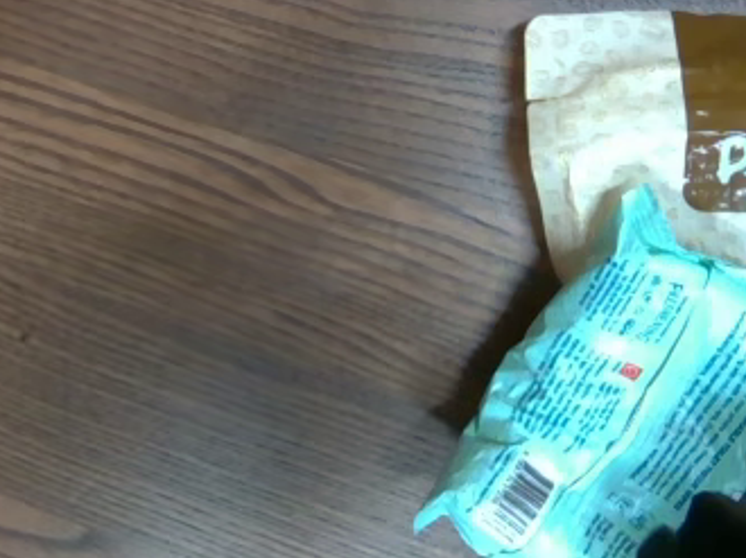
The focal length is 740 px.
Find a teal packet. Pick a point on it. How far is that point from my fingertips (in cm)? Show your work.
Where the fingertips would meet: at (309, 526), depth ≈ 9.5 cm
Teal packet: at (668, 364), depth ≈ 20.7 cm
Forward = object depth - fingertip depth = 20.7 - 9.5 = 11.2 cm
Right of the fingertips ≈ 10.1 cm
Down from the fingertips ≈ -0.6 cm
Straight-line distance = √(forward² + right² + down²) = √(11.2² + 10.1² + (-0.6)²) = 15.1 cm
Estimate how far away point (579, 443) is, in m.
0.21
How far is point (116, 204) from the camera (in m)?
0.27
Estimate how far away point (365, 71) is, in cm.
25.0
